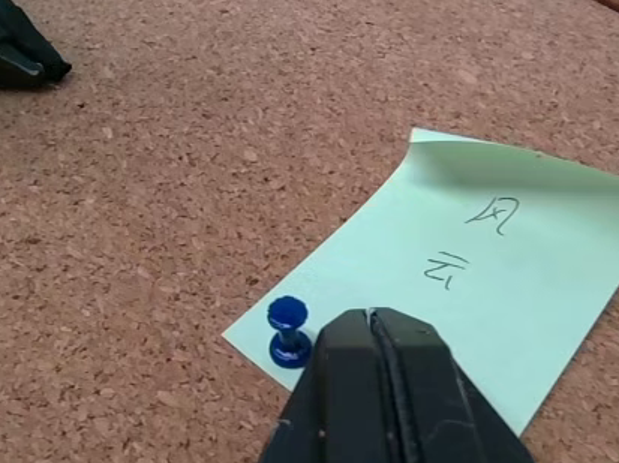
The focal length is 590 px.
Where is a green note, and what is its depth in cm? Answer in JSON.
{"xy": [505, 268], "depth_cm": 11.9}
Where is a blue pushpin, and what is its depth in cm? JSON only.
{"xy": [285, 334], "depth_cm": 10.1}
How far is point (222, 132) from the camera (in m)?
0.14
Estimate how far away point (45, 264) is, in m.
0.12
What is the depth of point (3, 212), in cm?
12.7
